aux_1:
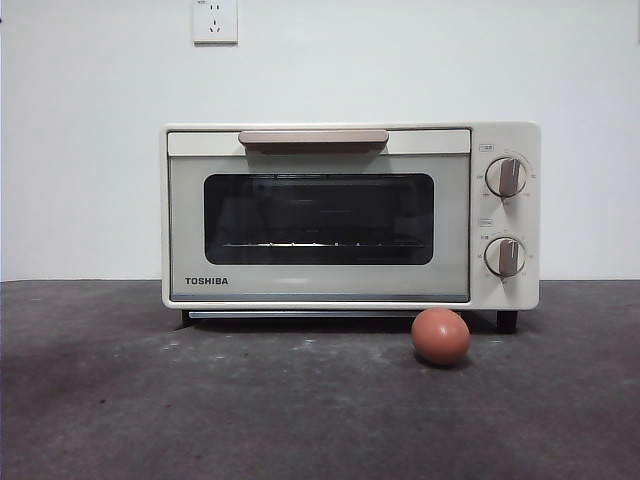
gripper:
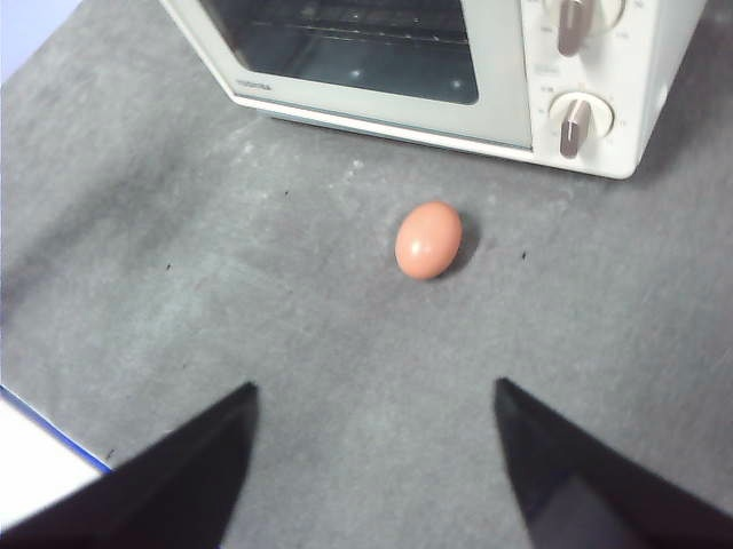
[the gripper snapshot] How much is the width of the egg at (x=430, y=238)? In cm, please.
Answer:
Roughly 4.4 cm
